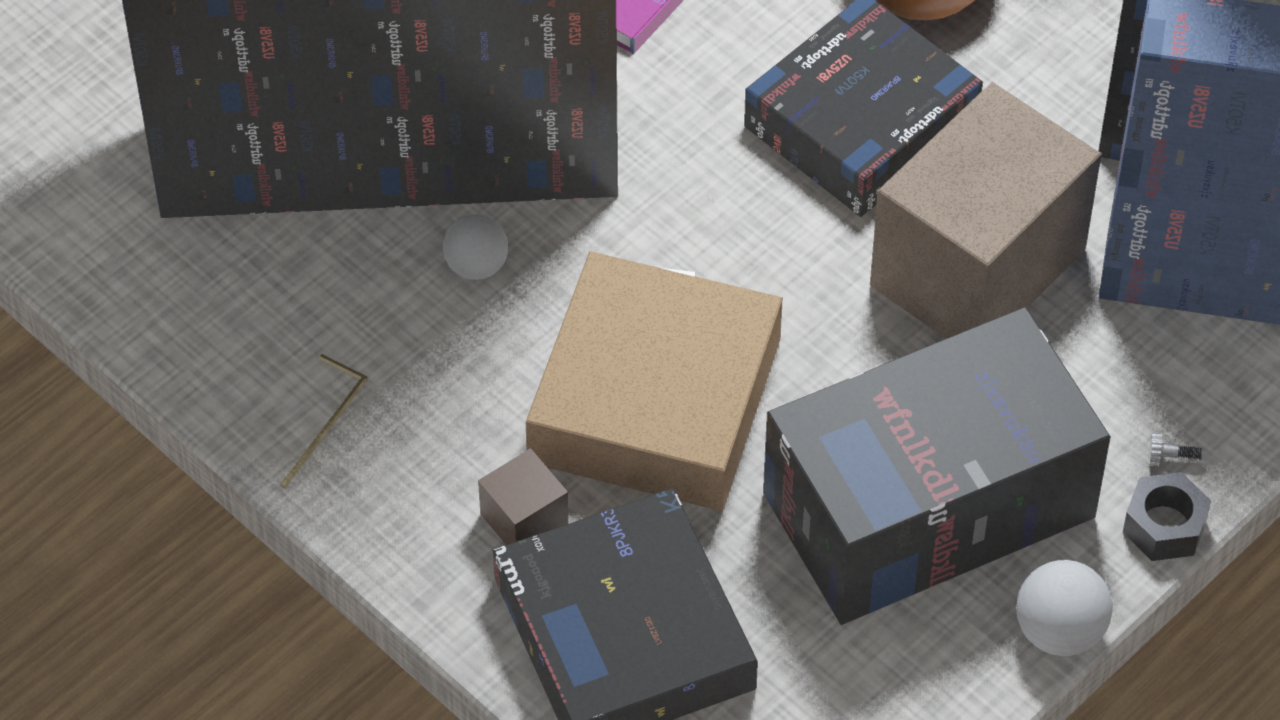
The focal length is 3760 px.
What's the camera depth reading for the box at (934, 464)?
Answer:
Its depth is about 155 cm.
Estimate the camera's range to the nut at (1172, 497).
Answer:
About 161 cm.
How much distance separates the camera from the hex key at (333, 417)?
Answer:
The hex key at (333, 417) sits about 164 cm away.
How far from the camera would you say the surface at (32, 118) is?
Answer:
I'd say 174 cm.
